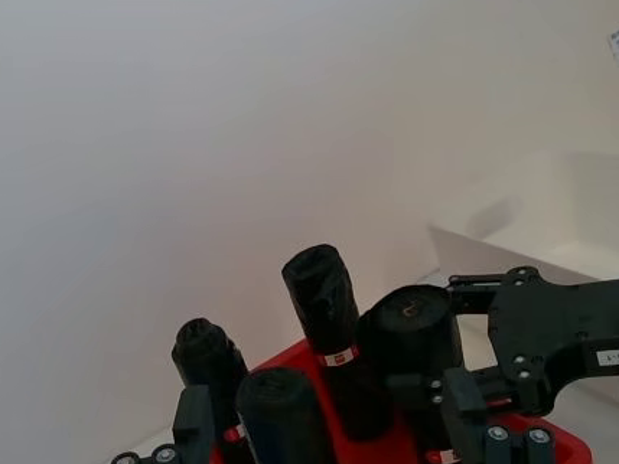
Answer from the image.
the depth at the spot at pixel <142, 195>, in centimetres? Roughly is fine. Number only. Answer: 49
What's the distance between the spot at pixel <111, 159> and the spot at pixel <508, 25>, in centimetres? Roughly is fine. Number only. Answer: 47
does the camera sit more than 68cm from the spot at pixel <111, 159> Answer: no
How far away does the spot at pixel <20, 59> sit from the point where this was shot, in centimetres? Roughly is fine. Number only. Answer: 42
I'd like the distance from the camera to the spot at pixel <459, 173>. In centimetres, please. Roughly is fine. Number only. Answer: 66
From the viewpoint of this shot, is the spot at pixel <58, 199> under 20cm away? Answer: no
